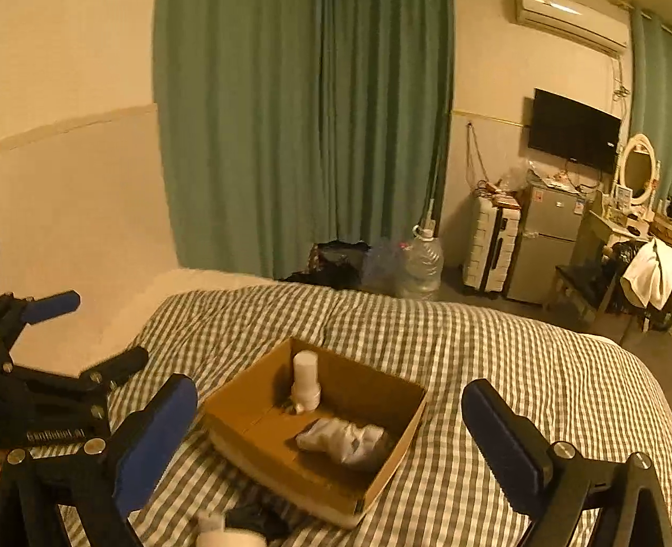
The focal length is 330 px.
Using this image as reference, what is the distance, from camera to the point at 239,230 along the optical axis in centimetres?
147.4

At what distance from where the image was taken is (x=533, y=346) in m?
0.58

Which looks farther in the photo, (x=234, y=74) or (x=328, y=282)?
(x=328, y=282)

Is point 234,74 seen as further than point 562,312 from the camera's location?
No

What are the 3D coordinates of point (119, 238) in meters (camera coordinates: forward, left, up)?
(0.755, 0.597, 0.102)

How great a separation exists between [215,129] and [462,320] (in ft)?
3.77

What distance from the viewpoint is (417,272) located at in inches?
72.31

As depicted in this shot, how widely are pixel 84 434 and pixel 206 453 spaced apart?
303 mm

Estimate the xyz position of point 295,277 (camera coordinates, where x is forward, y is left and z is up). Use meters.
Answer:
(2.127, 0.262, -0.024)

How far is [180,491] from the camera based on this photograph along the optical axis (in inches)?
11.80

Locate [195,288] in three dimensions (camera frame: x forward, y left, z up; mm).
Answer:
(944, 433, -43)

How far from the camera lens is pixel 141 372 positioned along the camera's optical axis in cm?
54.6

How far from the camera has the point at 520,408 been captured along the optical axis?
460 millimetres

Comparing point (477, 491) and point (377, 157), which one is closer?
point (477, 491)

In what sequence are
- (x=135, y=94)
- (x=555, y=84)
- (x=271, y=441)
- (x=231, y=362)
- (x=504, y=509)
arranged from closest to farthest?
(x=504, y=509) → (x=271, y=441) → (x=231, y=362) → (x=135, y=94) → (x=555, y=84)

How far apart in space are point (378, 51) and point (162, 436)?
2.48 metres

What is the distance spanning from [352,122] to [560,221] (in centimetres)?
160.9

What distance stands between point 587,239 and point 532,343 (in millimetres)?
1801

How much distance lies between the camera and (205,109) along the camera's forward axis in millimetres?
1096

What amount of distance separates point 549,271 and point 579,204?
1.623ft

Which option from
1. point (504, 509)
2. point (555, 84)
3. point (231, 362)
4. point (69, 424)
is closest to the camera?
point (69, 424)

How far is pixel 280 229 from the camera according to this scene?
1894 mm

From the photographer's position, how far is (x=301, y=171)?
203.4 cm
